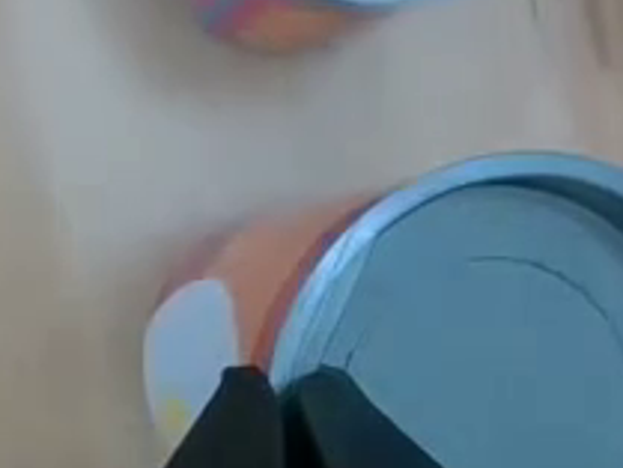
Q1. Which of the two, the surface at (52, 144) or the surface at (460, 73), is further from the camera?
A1. surface at (460, 73)

Q2. Which of the two, the surface at (380, 442) or the surface at (7, 225), is further from the camera?
A2. surface at (7, 225)

Q3. For this image, determine the depth of the surface at (260, 189). (in centimetres)
A3. 37.6

Q4. How far does the surface at (52, 344) lie from the point of view of this shot (centimetres)?
A4. 34.8

Q5. Give me the range from the camera to the surface at (236, 129). (in centimetres)
A5. 37.4

Q6. What's the 3D distance the surface at (260, 189) to the surface at (52, 144) (centimetres)?
A6. 8.2

